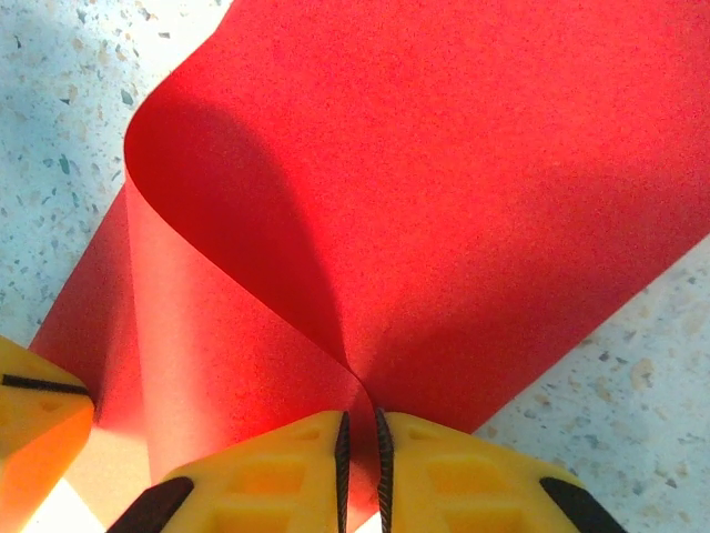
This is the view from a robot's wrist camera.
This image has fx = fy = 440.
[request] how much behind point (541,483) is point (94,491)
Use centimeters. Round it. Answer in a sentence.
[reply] Along the depth axis, point (94,491) lies beyond point (541,483) by 6 cm.
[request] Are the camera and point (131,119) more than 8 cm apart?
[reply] Yep.
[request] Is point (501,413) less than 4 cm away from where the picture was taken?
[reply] Nope.
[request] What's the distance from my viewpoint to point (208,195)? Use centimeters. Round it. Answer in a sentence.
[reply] The depth of point (208,195) is 10 cm.
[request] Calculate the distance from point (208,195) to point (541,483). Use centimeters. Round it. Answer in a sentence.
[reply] Measured in 3D, the distance from point (208,195) to point (541,483) is 8 cm.
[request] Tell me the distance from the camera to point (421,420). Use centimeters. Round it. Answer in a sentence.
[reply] The distance between the lens and point (421,420) is 8 cm.
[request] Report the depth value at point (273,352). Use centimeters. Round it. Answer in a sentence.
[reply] The estimated depth of point (273,352) from the camera is 10 cm.
